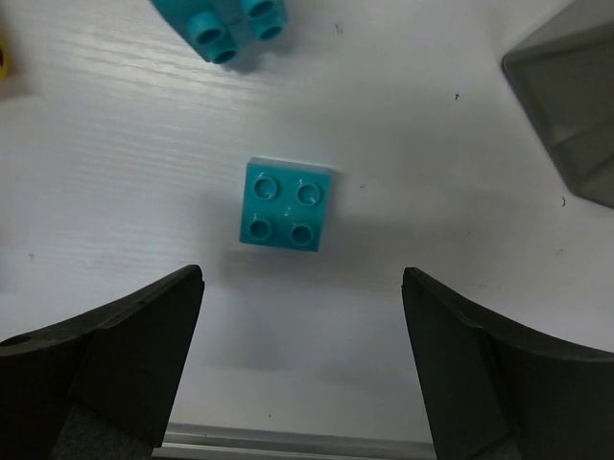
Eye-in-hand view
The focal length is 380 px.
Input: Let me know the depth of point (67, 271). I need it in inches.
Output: 6.5 inches.
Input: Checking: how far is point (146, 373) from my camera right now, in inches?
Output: 4.0 inches.
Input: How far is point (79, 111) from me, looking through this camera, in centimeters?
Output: 14.6 centimeters.
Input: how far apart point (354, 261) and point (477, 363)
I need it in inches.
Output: 3.7 inches.
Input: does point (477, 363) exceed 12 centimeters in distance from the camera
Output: No.
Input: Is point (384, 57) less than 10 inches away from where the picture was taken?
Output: Yes.
